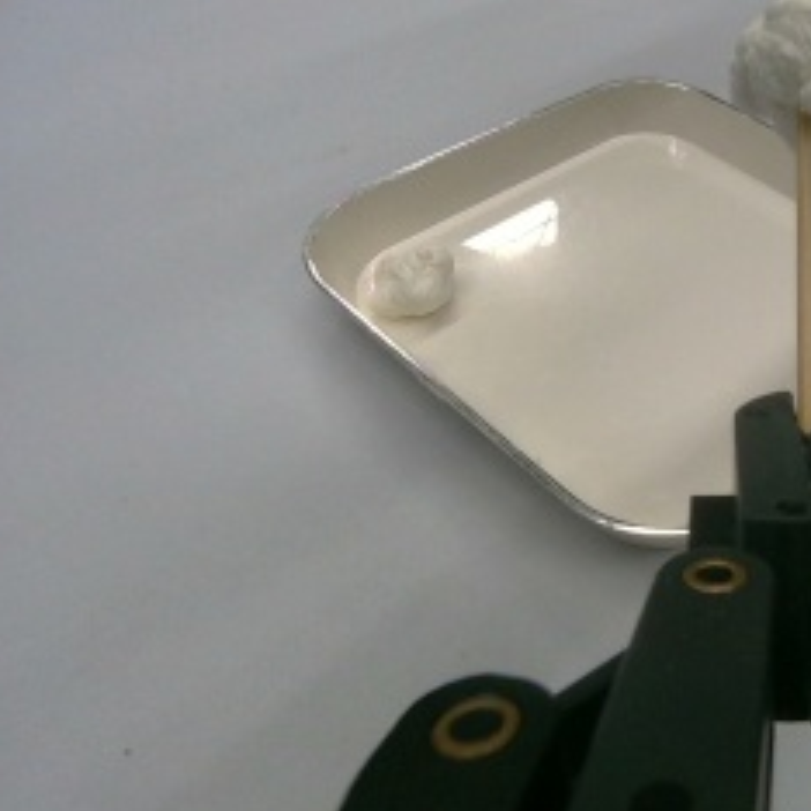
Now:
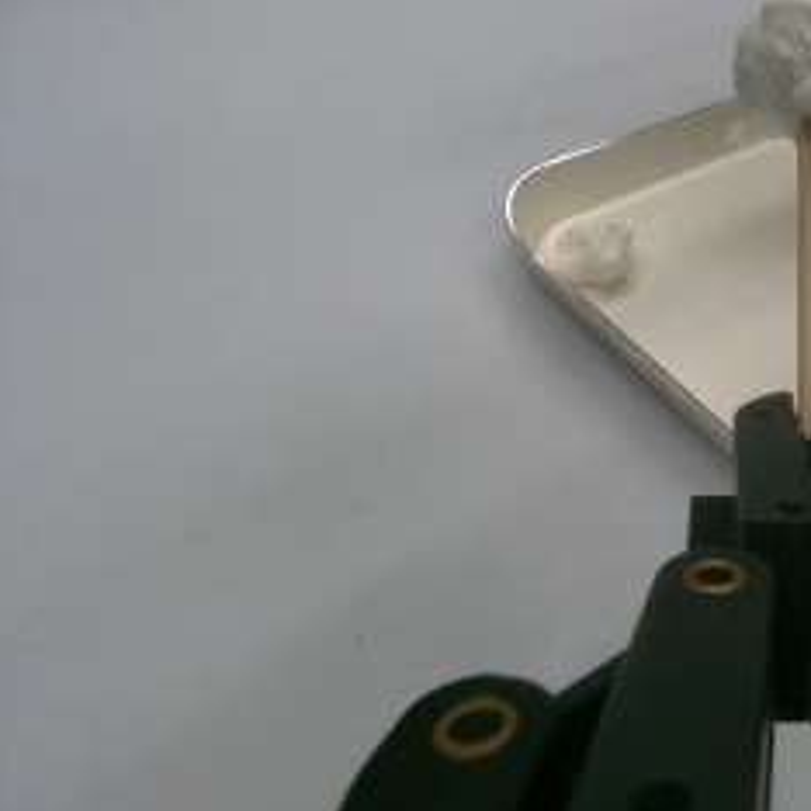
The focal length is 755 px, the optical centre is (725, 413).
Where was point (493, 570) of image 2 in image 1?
[286, 658]
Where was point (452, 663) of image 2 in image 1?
[231, 775]
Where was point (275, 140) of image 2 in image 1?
[59, 189]
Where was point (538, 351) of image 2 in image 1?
[351, 400]
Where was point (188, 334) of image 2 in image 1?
out of view
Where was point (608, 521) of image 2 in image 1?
[419, 586]
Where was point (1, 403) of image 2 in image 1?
out of view
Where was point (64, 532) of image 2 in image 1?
out of view
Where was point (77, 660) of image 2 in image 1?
out of view
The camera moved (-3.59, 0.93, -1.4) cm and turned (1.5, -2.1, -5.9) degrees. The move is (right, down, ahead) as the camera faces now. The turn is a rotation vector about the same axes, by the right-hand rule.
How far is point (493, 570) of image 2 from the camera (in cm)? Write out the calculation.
Same point in image 1: (286, 658)
Lens distortion: small
Without the rotation = (286, 658) rotated by (-1.5, 2.1, 5.9) degrees = (296, 630)
Parallax in x = 296 - 493 = -197 px
Pixels from centre = 296 - 725 = -429 px
Depth = (focal length · move right - pixels from centre · move ahead) / parallax = (755 · (-3.59) - (-429) · (-1.4)) / (-197) = (-2710.45 - 600.6) / (-197) = -3311.05 / (-197) = 16.8 cm
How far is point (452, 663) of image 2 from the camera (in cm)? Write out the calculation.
Same point in image 1: (231, 775)
Lens distortion: small
Without the rotation = (231, 775) rotated by (-1.5, 2.1, 5.9) degrees = (229, 740)
Parallax in x = 229 - 452 = -223 px
Pixels from centre = 229 - 725 = -496 px
Depth = (focal length · move right - pixels from centre · move ahead) / parallax = (755 · (-3.59) - (-496) · (-1.4)) / (-223) = (-2710.45 - 694.4) / (-223) = -3404.85 / (-223) = 15.3 cm
